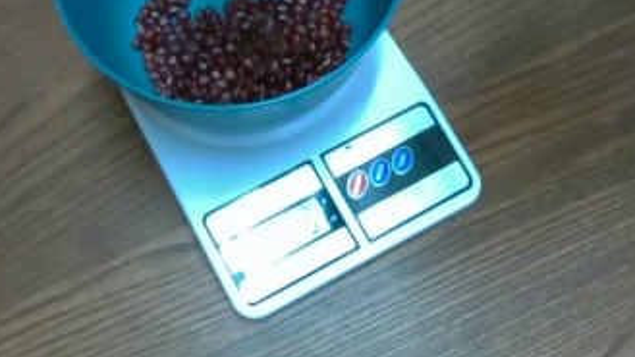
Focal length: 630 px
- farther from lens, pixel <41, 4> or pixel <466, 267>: pixel <41, 4>
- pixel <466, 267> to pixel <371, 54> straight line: 132 millimeters
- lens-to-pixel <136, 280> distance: 347 millimeters
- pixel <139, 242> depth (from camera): 354 millimeters
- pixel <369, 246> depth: 341 millimeters
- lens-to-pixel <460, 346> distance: 337 millimeters
